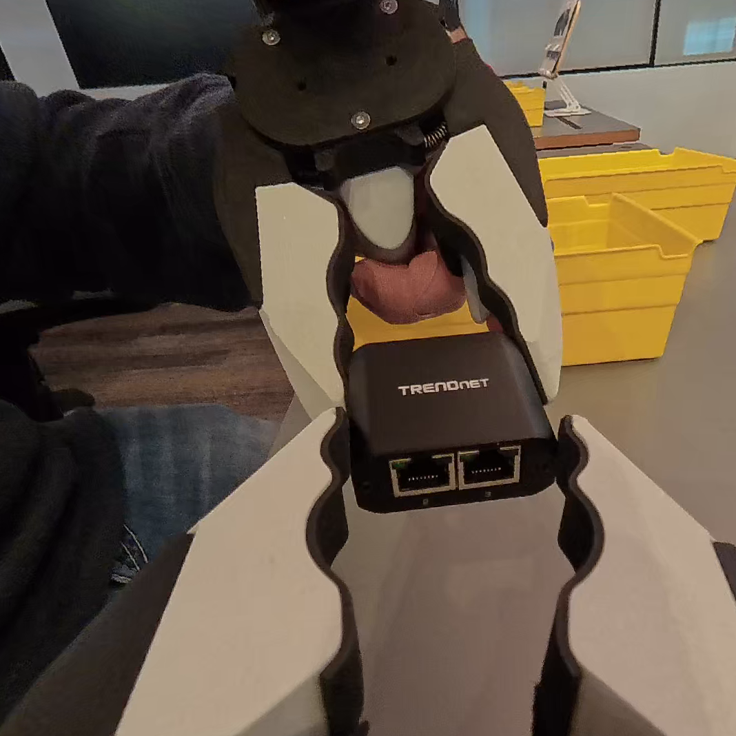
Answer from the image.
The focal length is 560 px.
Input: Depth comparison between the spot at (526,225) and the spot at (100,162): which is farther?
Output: The spot at (100,162)
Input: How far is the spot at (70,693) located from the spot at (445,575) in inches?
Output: Approx. 9.7 in
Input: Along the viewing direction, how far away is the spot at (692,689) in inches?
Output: Approx. 2.2 in
